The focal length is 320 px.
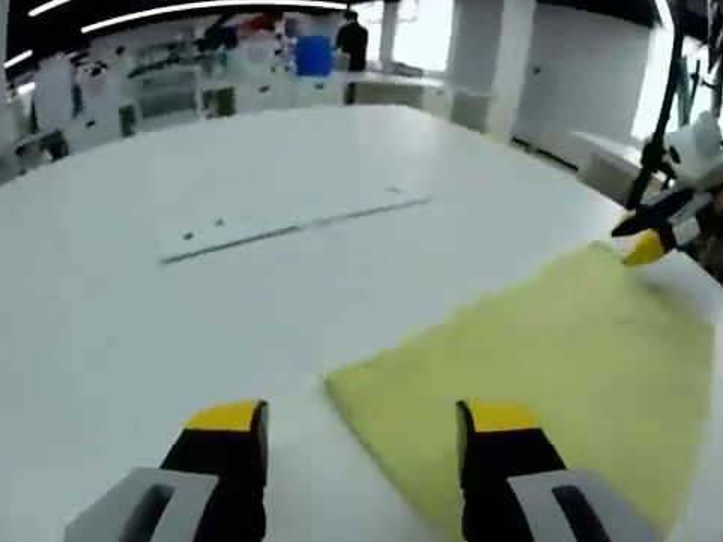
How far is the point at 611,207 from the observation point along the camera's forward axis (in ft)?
1.536

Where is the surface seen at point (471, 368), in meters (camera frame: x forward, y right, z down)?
(0.176, 0.065, 0.058)

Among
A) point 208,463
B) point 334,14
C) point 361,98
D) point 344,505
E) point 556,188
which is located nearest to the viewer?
point 208,463

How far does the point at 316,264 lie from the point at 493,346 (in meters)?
0.144

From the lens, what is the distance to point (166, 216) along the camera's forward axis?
29.0 cm

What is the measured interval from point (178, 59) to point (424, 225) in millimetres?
6533

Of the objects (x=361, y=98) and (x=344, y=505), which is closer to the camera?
(x=344, y=505)

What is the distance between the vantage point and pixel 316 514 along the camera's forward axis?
108 mm

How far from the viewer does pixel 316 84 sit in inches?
76.93

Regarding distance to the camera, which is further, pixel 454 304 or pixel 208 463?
pixel 454 304

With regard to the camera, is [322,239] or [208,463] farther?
[322,239]

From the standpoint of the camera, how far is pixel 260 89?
70.18 inches

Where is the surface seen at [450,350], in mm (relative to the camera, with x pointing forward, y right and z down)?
(187, 54, 49)

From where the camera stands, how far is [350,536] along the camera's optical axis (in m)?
0.101

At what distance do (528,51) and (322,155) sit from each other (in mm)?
4628

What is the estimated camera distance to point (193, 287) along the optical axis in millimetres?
213

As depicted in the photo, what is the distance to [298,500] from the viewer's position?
0.369 ft

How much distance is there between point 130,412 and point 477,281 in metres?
0.261

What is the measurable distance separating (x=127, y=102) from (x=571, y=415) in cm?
224.6

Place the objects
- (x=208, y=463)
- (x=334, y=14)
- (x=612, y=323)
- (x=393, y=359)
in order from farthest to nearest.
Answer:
(x=334, y=14)
(x=612, y=323)
(x=393, y=359)
(x=208, y=463)

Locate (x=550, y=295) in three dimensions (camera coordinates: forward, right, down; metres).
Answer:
(0.237, 0.161, 0.021)

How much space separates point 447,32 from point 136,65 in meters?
5.568

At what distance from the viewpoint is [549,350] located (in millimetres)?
190
